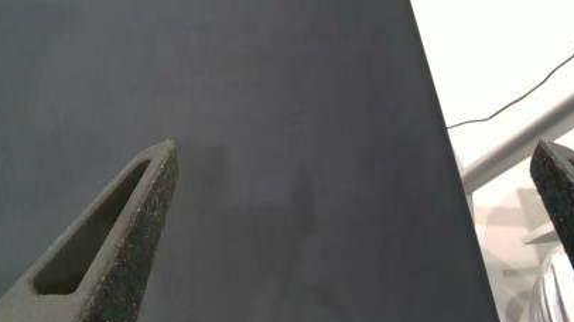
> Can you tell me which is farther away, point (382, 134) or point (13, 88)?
Point (382, 134).
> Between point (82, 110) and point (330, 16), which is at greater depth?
Point (330, 16).
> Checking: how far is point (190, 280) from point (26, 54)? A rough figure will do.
23 cm.
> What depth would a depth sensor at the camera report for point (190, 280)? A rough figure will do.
34 cm.
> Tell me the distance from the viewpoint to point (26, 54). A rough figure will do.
39 cm.
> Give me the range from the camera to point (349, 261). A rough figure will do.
38 cm.
